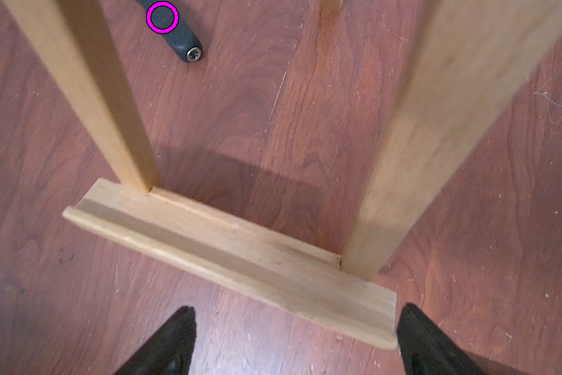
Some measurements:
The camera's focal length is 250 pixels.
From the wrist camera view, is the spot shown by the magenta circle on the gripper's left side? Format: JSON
{"result": true}

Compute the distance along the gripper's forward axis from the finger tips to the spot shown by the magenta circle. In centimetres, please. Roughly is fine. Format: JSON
{"result_cm": 18}

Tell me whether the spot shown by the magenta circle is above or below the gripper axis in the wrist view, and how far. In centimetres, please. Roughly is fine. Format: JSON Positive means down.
{"down_cm": -10}

